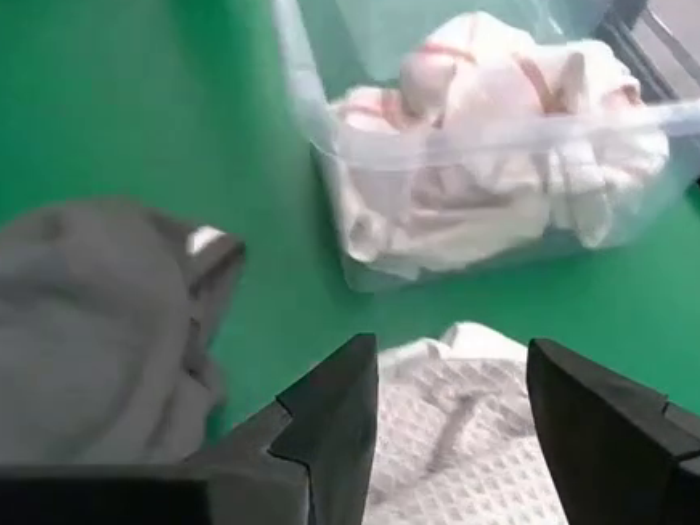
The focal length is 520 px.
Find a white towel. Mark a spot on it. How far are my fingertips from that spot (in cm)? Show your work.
Where the fingertips would meet: pixel (457, 355), depth ≈ 10.9 cm
White towel: pixel (434, 217), depth ≈ 28.2 cm
Ahead = object depth - fingertip depth = 28.2 - 10.9 = 17.3 cm
Right of the fingertips ≈ 0.4 cm
Down from the fingertips ≈ -4.5 cm
Distance = √(ahead² + right² + down²) = √(17.3² + 0.4² + (-4.5)²) = 17.9 cm
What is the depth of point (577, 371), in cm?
8.6
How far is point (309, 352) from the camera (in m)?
0.30
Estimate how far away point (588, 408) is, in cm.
7.9
